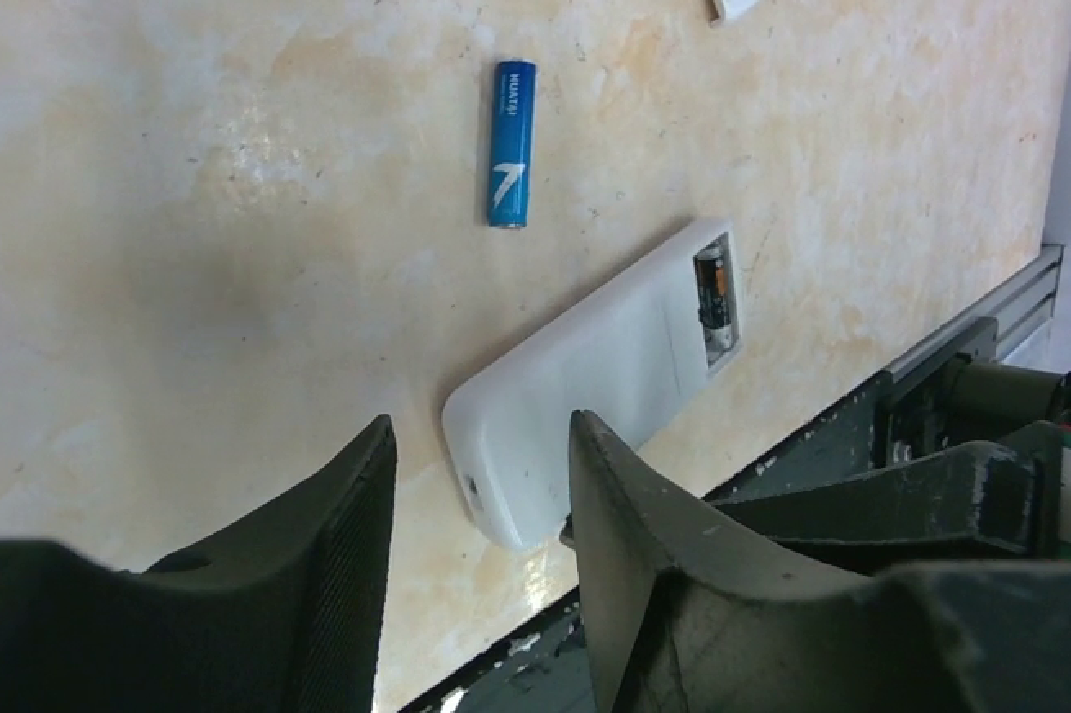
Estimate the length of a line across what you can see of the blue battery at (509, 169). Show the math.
True span: about 4.2 cm
Endpoints: (507, 228), (515, 61)
Span in pixels = sqrt((515 - 507)^2 + (228 - 61)^2) = 167 px
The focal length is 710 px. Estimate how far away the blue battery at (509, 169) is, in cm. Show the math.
Distance = focal length * true span / span in pixels = 710 * 4.2 / 167 = 17.9 cm
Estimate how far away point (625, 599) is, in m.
0.09
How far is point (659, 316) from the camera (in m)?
0.22
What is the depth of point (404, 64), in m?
0.17
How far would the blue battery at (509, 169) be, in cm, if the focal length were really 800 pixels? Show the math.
Distance = focal length * true span / span in pixels = 800 * 4.2 / 167 = 20.1 cm
